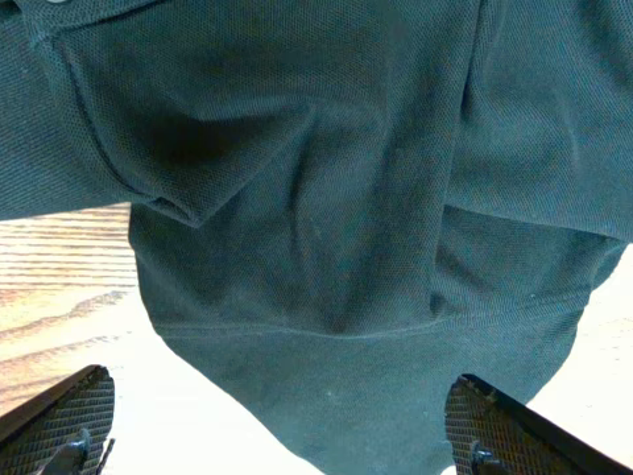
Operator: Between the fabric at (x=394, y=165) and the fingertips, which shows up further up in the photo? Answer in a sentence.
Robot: The fabric at (x=394, y=165) is further up in the photo.
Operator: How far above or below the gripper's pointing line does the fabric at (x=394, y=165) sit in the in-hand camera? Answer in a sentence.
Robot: Seen from the wrist camera, the fabric at (x=394, y=165) sits off the gripper axis vertically, at 1.2 inches up.
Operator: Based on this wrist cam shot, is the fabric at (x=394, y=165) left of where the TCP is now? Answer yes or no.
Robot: no
